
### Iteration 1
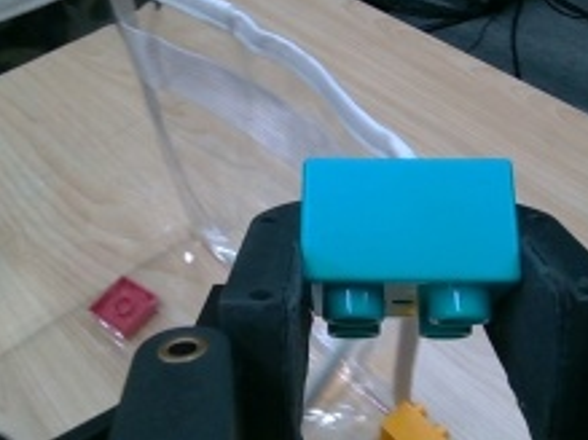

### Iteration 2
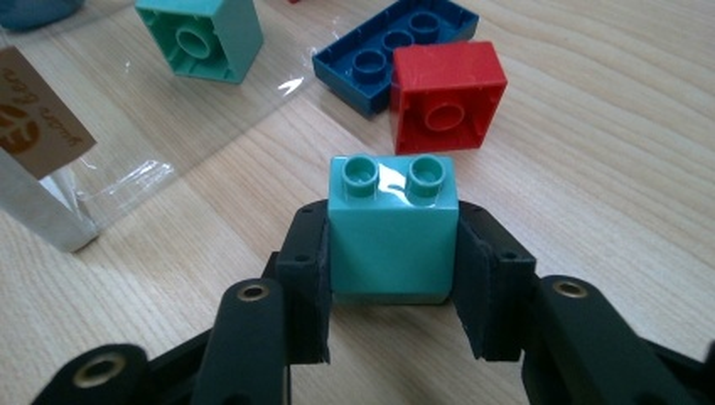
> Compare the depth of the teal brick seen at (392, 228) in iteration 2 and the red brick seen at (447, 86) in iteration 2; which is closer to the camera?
teal brick
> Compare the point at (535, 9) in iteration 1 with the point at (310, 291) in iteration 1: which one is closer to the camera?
point at (310, 291) in iteration 1
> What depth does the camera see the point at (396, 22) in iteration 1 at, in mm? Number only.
593
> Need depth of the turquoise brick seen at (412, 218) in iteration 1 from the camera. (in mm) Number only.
90
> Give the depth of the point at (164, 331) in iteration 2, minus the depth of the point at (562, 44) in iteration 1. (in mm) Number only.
-1523
